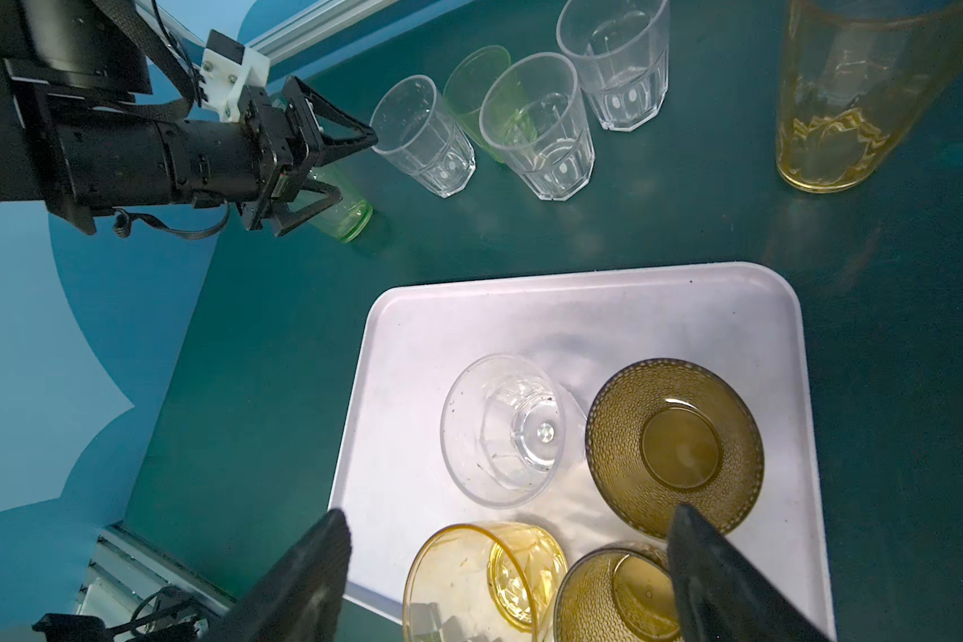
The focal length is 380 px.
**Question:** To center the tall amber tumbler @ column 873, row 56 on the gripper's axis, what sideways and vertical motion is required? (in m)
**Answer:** You'd move 0.169m right and 0.110m up.

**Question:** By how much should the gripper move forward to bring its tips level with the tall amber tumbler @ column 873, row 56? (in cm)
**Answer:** 14.2cm in the pointing direction.

